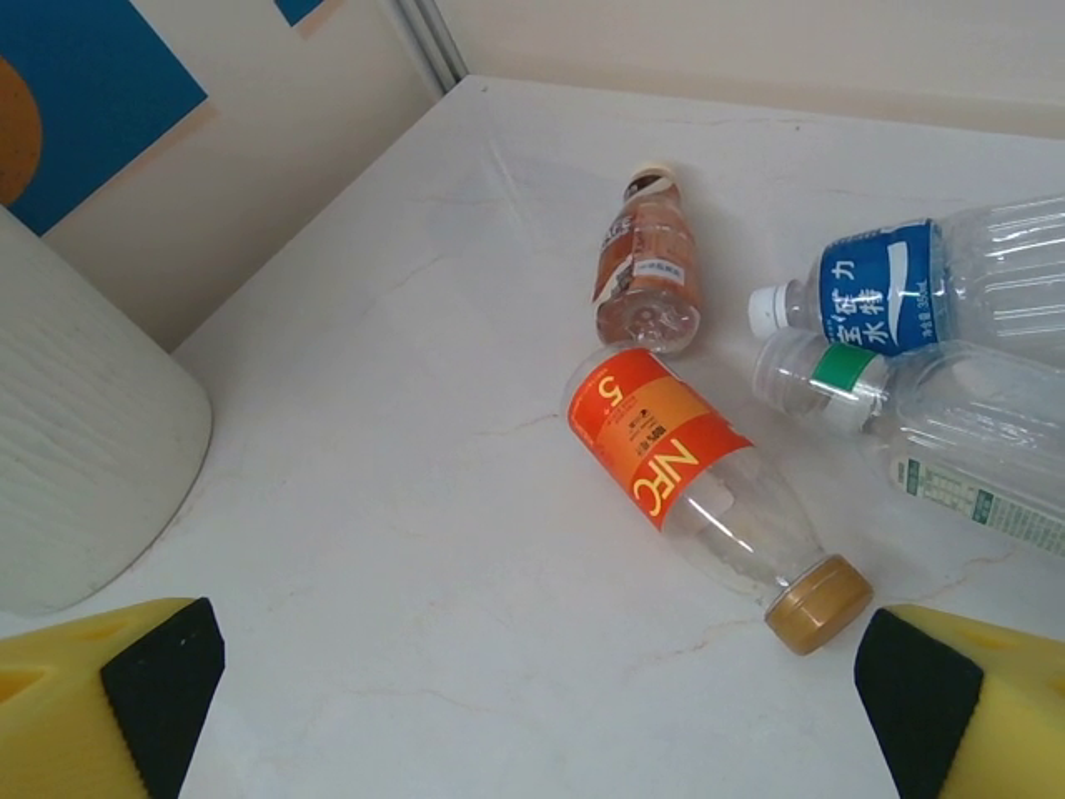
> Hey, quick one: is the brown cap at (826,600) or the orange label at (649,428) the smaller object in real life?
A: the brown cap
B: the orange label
A: the brown cap
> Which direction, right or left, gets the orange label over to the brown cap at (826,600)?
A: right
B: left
A: right
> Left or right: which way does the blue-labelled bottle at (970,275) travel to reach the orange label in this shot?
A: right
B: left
B: left
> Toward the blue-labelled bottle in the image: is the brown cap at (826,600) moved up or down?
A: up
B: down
A: up
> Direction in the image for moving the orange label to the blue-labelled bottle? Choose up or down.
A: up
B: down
A: up
